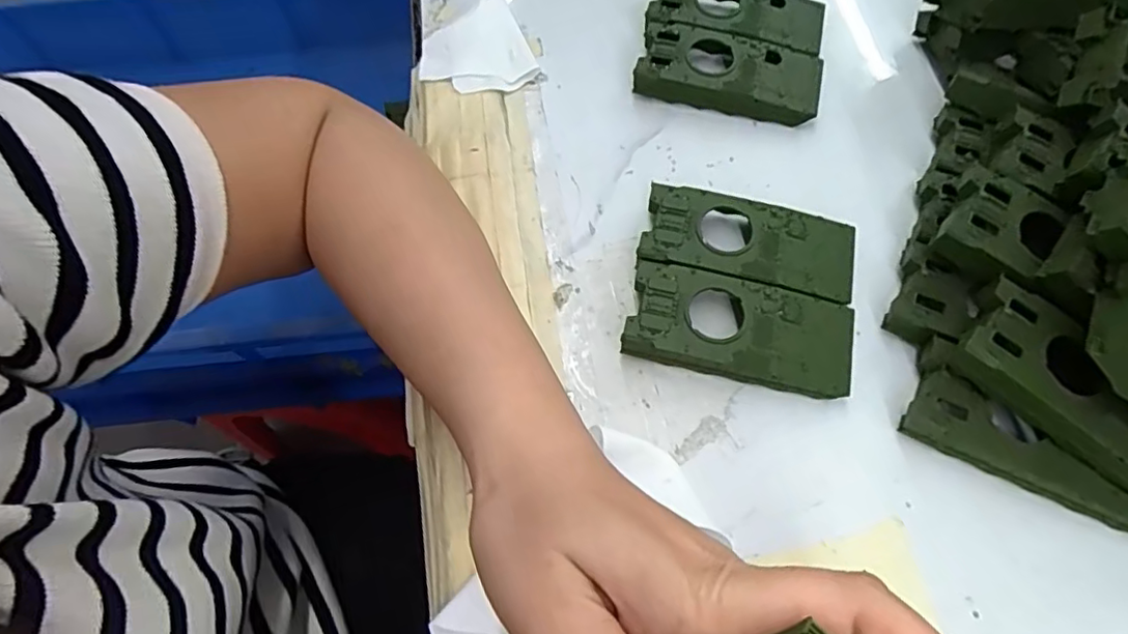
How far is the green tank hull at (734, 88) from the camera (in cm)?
35.6
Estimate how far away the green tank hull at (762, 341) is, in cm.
29.0
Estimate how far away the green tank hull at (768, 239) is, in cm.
30.8
